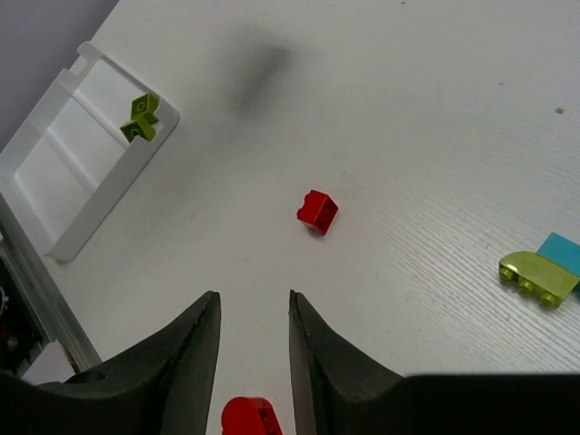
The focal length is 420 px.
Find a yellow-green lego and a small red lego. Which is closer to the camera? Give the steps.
Yellow-green lego: pixel (537, 279), depth ≈ 29.4 cm
Small red lego: pixel (318, 211), depth ≈ 38.9 cm
Comparison: 29.4 < 38.9
Closer: yellow-green lego
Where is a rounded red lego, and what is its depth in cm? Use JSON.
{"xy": [254, 434], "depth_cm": 35.5}
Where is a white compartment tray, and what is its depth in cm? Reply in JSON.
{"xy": [68, 153], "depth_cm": 66.0}
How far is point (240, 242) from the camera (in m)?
0.458
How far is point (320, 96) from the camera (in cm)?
46.5
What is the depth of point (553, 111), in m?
0.348
